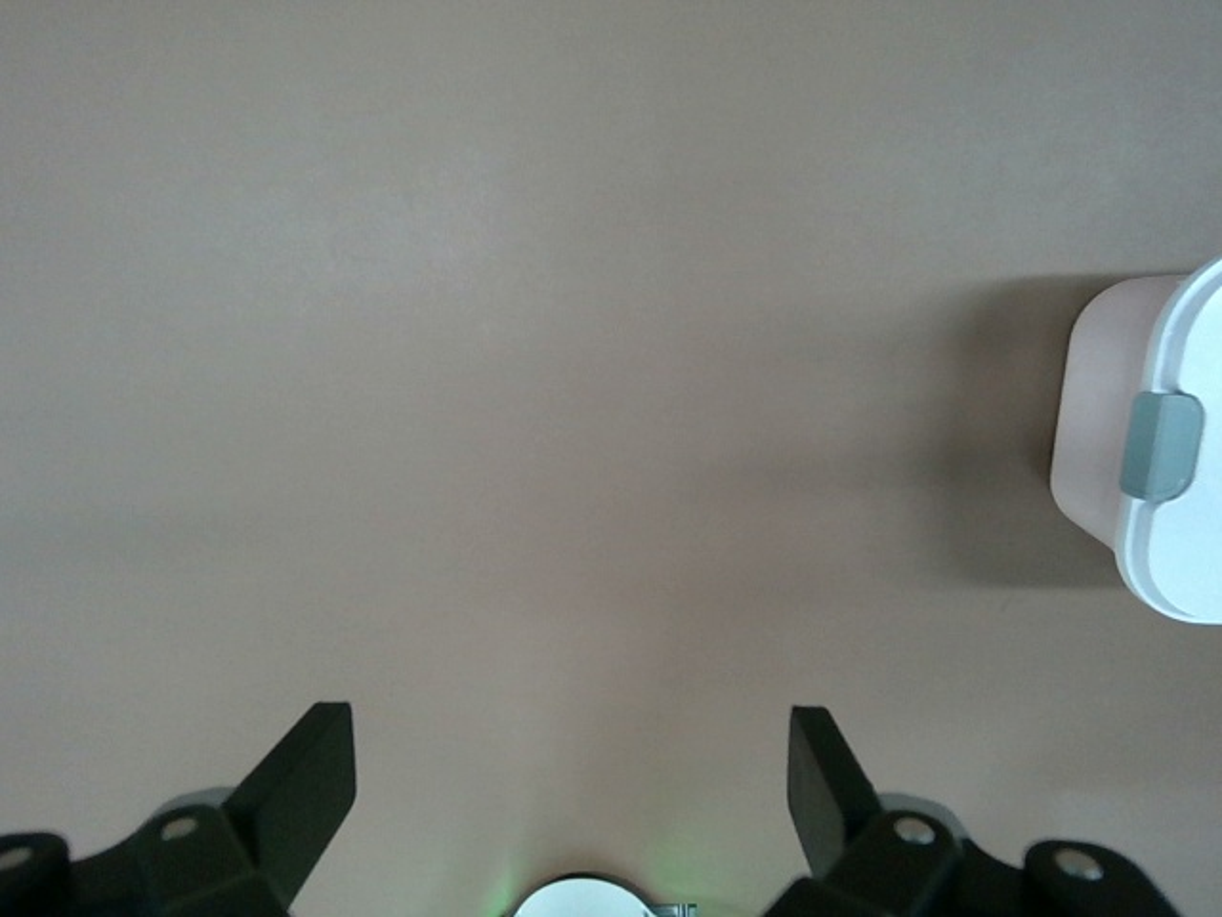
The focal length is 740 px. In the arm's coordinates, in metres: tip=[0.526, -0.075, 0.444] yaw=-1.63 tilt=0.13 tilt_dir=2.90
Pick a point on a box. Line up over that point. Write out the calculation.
Box: at (1146, 461)
Spot straight below the gripper: (616, 425)
Error right in the picture ≈ 0.320 m
Error up in the picture ≈ -0.002 m
Picture right, in the arm's axes = (cos(yaw), sin(yaw)) = (cos(-1.63), sin(-1.63)) = (-0.059, -0.998)
Picture up, in the arm's axes = (-sin(yaw), cos(yaw)) = (0.998, -0.059)
Move = error right × picture right + error up × picture up = 0.320 × (-0.059, -0.998) + (-0.002) × (0.998, -0.059) = (-0.021, -0.319) m
Target = tip + move = (0.526, -0.075) + (-0.021, -0.319) = (0.505, -0.394) m
Distance to move = √((-0.021)² + (-0.319)²) = 0.320 m
Lined up to begin with (within 0.02 m)? 0.320 ≥ 0.02, so no
